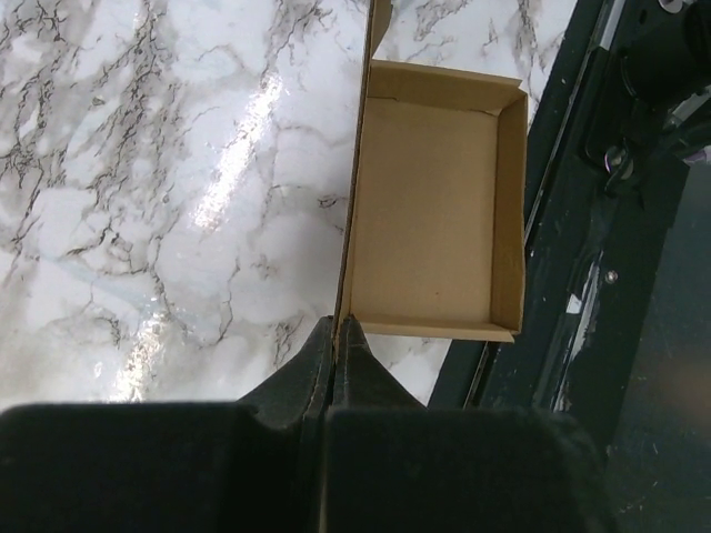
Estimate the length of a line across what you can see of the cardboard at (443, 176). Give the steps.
Real span ≈ 13.4 cm
Endpoints: (426, 336), (455, 71)
Span in pixels = √((455 − 426)² + (336 − 71)²) = 267 px
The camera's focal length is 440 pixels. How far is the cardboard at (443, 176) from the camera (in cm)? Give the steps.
Distance = focal length × real span ÷ span in pixels = 440 × 13.4 ÷ 267 = 22.1 cm
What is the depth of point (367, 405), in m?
0.076
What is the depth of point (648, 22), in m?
0.394
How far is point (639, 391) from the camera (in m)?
0.356
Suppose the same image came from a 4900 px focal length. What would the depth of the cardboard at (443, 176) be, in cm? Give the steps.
Distance = focal length × real span ÷ span in pixels = 4900 × 13.4 ÷ 267 = 245.9 cm
